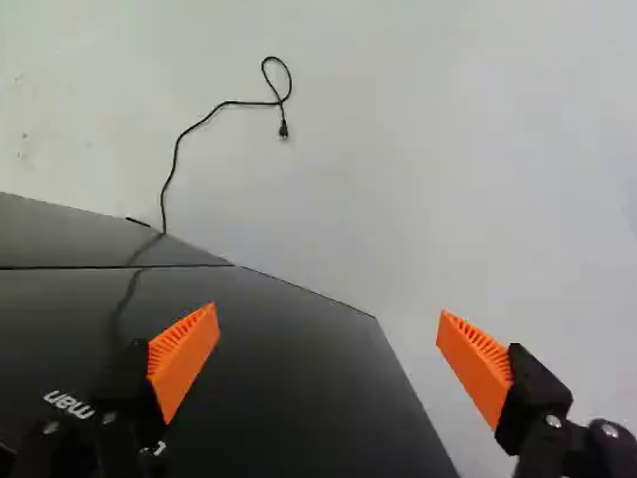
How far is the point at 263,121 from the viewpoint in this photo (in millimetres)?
972

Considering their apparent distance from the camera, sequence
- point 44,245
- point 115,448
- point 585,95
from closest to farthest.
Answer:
point 115,448, point 44,245, point 585,95

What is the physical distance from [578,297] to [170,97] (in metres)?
1.497

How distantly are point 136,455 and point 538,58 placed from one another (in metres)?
1.300

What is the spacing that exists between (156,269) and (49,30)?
1.273m

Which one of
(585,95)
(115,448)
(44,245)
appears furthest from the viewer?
(585,95)

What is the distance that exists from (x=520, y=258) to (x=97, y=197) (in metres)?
1.434

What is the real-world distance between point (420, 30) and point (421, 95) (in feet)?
0.732

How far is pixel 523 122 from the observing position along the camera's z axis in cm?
88.3

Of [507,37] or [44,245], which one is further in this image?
[507,37]

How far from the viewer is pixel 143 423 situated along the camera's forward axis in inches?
4.29

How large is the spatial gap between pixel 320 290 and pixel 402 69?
30.56 inches

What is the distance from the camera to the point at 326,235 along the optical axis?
911 mm

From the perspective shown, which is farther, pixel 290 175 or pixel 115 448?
pixel 290 175

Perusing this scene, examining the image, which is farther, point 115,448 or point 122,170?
point 122,170

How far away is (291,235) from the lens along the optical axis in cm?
92.3

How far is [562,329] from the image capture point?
31.55 inches

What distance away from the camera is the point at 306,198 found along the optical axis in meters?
0.931

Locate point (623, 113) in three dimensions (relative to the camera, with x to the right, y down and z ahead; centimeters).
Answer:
(99.0, -41.0, 85.2)

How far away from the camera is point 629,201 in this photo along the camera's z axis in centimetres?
83.0

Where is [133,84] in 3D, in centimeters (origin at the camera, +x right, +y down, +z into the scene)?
(-65.1, -54.3, 103.4)

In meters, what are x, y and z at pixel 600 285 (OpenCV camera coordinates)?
(0.885, 0.145, 0.811)

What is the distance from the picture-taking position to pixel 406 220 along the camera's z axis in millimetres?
890
